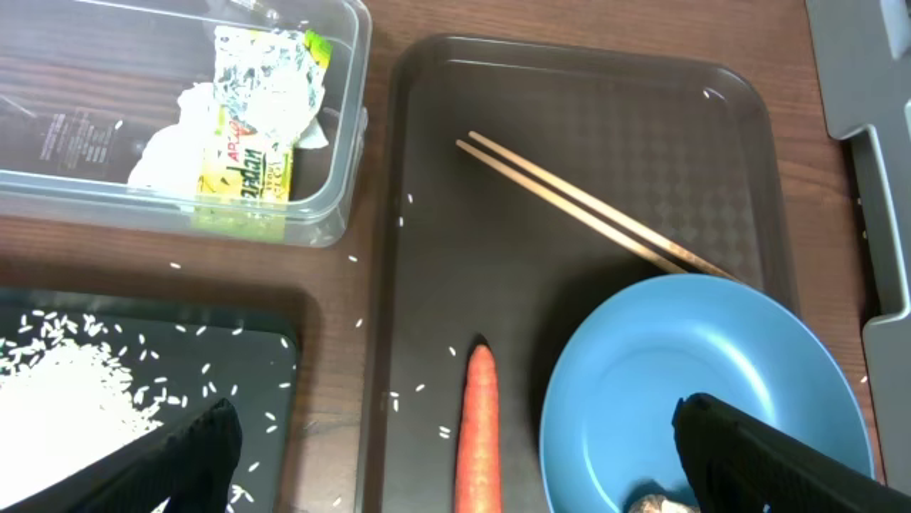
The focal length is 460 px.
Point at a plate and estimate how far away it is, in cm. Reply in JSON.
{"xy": [688, 335], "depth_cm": 31.3}
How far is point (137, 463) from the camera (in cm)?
6.6
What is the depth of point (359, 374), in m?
0.297
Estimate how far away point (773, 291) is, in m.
0.340
